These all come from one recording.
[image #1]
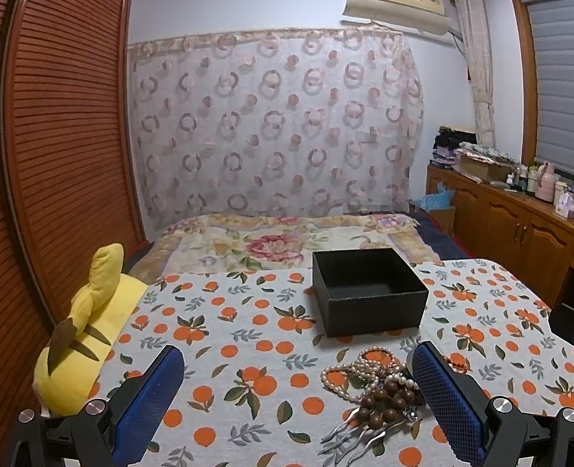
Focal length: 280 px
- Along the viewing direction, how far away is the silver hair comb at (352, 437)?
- 19.7 centimeters
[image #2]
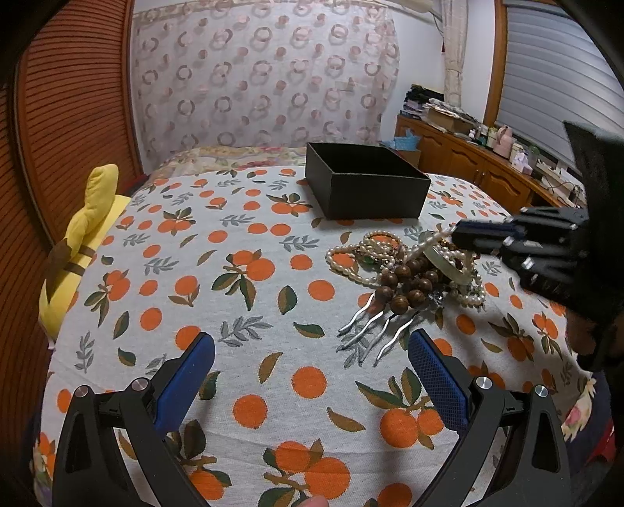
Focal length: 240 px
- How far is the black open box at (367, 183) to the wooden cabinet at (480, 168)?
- 152.5 centimeters
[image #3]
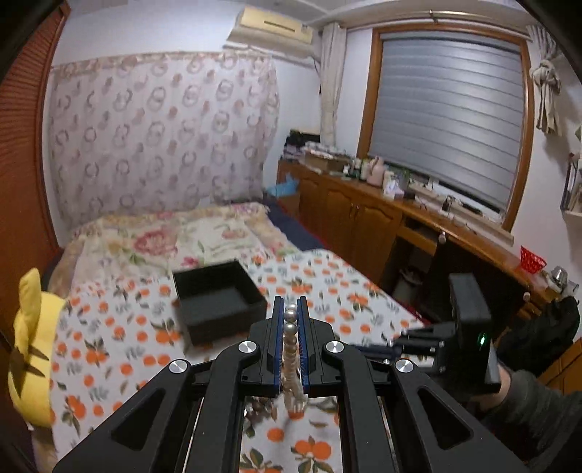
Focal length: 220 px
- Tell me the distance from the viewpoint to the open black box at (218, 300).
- 39.4 centimeters
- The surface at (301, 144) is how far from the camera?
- 210.3 centimeters
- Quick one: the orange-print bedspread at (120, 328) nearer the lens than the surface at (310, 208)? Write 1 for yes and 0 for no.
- 1
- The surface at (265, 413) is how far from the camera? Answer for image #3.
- 22.6 centimeters
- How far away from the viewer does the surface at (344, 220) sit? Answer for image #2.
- 26.8 centimeters
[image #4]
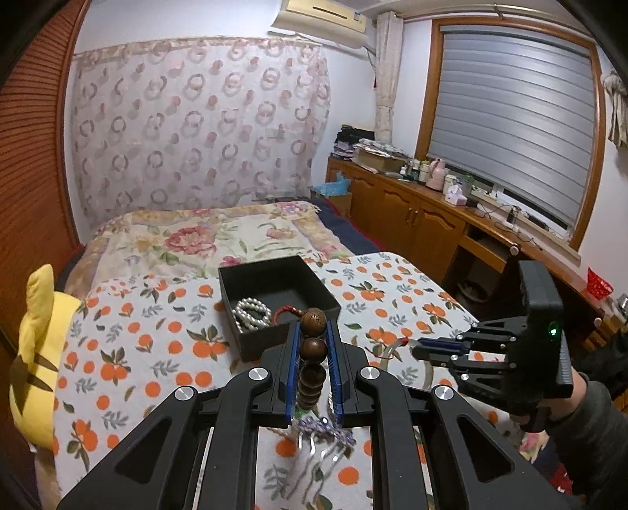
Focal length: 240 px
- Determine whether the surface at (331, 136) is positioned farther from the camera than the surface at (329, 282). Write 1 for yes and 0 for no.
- 1
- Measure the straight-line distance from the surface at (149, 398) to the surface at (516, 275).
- 96.5 centimeters
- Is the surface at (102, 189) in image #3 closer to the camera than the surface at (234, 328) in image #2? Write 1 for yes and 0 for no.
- 0
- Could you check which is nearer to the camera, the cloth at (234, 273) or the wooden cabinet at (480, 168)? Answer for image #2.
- the cloth
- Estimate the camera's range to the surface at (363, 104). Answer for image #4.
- 204.4 centimeters
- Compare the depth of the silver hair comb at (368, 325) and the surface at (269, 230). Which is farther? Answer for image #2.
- the surface at (269, 230)
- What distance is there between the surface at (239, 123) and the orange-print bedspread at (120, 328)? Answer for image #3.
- 210.3 centimeters
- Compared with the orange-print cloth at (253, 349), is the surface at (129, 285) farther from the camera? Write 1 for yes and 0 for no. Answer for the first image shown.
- 1
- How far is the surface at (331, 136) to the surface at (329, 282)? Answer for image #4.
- 216.4 centimeters
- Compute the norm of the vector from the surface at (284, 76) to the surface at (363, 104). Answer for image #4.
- 89.0 centimeters
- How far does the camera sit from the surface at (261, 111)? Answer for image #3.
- 193.5 centimeters
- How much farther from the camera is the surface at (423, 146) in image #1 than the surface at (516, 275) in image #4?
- 155.7 centimeters
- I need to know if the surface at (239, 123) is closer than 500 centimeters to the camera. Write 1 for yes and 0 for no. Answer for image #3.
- 1
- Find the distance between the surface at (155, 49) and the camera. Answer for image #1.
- 172.7 centimeters
